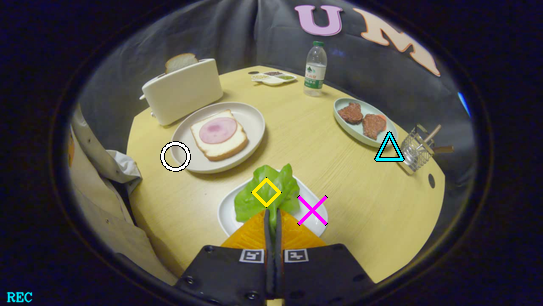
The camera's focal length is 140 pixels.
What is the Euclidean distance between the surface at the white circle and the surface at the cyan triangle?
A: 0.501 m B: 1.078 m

A

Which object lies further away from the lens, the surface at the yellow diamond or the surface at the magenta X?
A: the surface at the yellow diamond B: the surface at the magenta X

B

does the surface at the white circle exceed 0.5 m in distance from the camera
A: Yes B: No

B

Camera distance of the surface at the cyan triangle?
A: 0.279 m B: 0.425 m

A

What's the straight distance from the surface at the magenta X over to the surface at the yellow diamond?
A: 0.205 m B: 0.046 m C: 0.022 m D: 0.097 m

D

